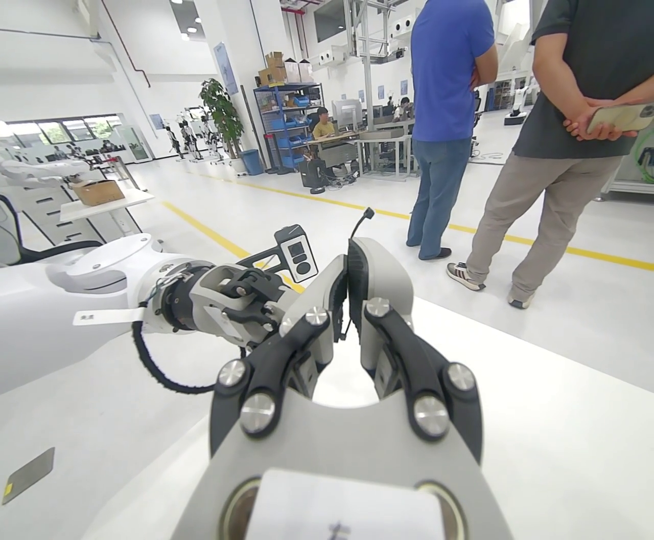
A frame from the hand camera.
(1) Quick one: point (219,31) nearer the lens than point (466,310)? Reply YES or NO.
Solution: NO
(2) In this picture, how far from the camera is point (220,131)?
Solution: 4.87 m
(3) Is it point (179,26) or point (158,275) that's closer to the camera?
Solution: point (158,275)
